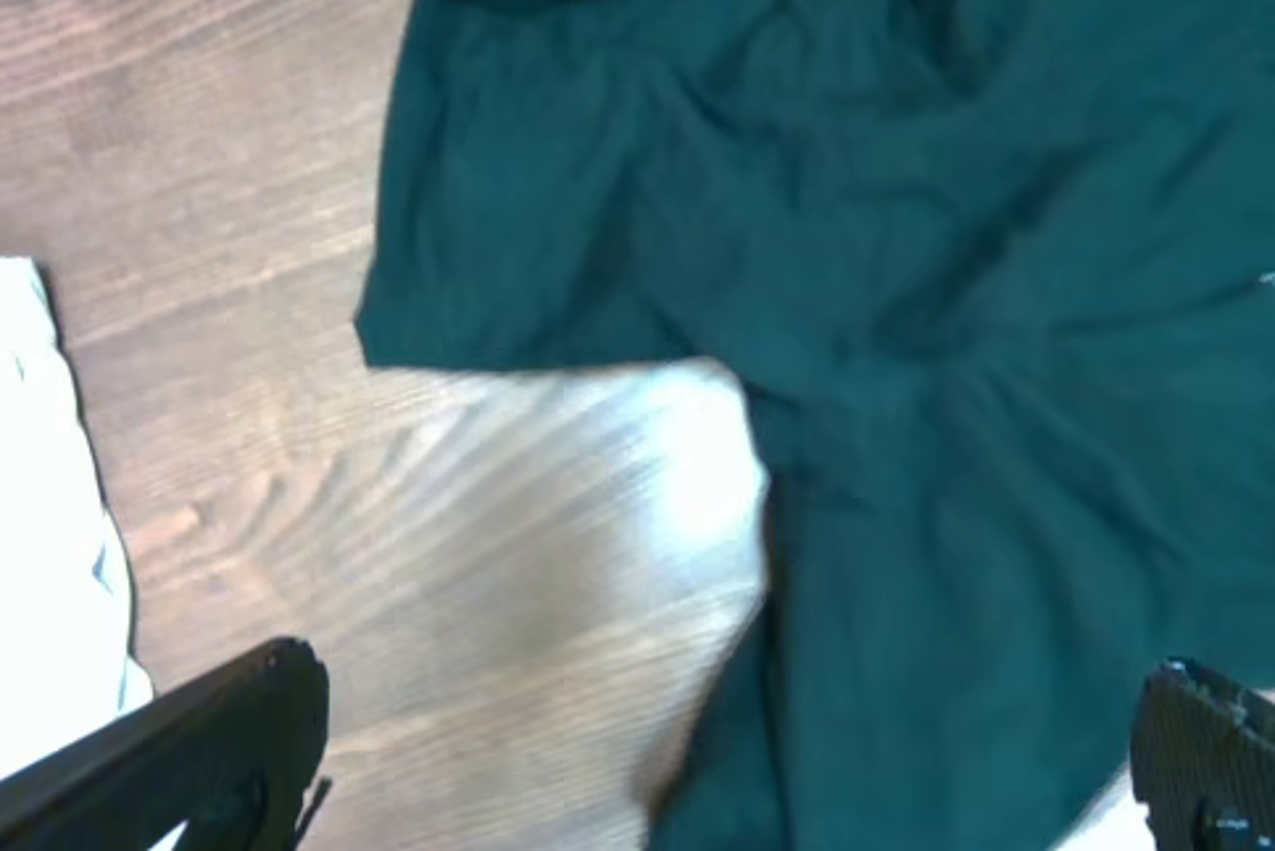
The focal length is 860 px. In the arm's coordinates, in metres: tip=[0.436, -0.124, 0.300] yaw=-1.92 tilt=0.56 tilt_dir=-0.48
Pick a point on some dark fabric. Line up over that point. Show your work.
Dark fabric: pixel (886, 156)
Where the gripper would land: (677, 518)
Gap right in the image ≈ 0.093 m
Gap up in the image ≈ 0.170 m
Image right, in the arm's axes = (cos(yaw), sin(yaw)) = (cos(-1.92), sin(-1.92)) = (-0.342, -0.940)
Image up, in the arm's axes = (-sin(yaw), cos(yaw)) = (0.940, -0.342)
Move = gap right × image right + gap up × image up = 0.093 × (-0.342, -0.940) + 0.170 × (0.940, -0.342) = (0.128, -0.146) m
Goal = tip + move = (0.436, -0.124) + (0.128, -0.146) = (0.564, -0.270) m
Distance to move = √(0.128² + (-0.146)²) = 0.194 m
Lined up before the move (within 0.02 m)? 0.194 ≥ 0.02, so no
